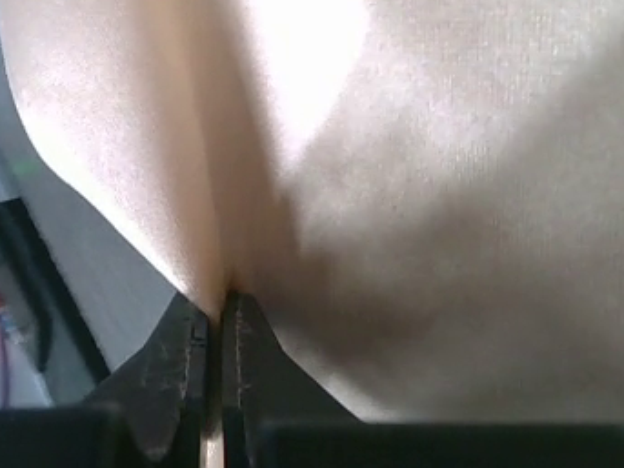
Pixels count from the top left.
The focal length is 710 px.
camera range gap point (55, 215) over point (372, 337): 171 mm
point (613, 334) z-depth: 85 mm
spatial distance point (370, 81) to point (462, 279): 31 mm
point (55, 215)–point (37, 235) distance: 44 mm
